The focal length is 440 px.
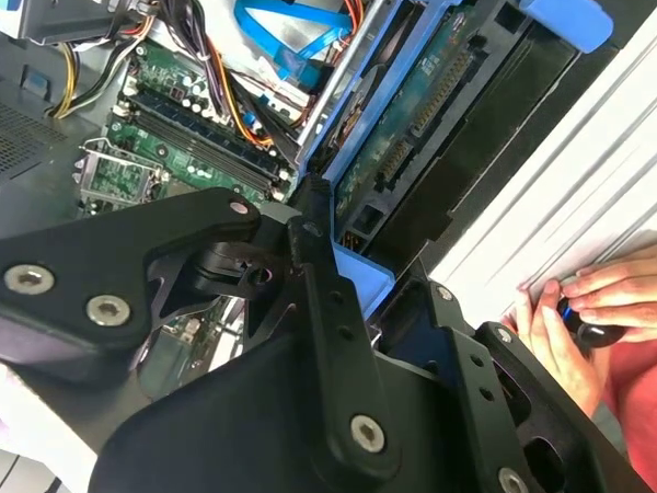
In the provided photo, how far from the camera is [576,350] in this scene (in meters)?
0.449

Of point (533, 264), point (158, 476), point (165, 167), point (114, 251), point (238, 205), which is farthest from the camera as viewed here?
point (533, 264)

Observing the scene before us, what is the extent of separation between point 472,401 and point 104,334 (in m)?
0.066

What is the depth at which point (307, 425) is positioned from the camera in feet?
0.223

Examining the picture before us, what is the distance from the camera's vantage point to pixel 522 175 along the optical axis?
408 mm

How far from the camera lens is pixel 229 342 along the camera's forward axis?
1.615ft

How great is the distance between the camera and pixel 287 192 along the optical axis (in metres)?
0.394

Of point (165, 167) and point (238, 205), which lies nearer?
point (238, 205)

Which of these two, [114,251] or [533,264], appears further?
[533,264]

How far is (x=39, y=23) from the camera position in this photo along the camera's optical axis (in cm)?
22.7

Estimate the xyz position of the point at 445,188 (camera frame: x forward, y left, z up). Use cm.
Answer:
(12.5, -3.4, 1.7)

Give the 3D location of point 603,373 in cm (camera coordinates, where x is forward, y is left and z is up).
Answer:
(46.7, -29.7, -13.6)

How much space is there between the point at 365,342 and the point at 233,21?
348 millimetres

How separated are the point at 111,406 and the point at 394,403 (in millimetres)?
49

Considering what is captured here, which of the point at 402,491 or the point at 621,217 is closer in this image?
the point at 402,491

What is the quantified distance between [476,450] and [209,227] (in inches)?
2.78

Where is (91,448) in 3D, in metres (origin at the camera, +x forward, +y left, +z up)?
(0.059, 0.033, -0.028)

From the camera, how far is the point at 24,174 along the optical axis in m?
0.303

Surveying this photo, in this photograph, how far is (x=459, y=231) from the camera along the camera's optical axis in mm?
241

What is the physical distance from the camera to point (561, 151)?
0.394 meters

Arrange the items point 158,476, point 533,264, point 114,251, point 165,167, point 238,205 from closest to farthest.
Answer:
point 158,476
point 114,251
point 238,205
point 165,167
point 533,264

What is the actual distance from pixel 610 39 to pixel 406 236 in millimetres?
147

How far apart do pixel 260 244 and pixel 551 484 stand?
88 mm
